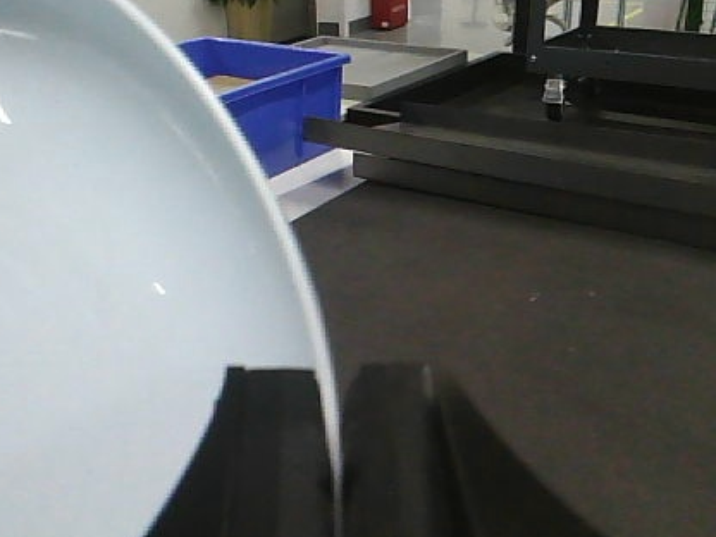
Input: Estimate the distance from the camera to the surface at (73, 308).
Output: 15 cm
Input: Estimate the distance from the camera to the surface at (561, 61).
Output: 161 cm
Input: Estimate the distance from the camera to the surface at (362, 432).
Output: 10 cm
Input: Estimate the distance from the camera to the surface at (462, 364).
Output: 80 cm
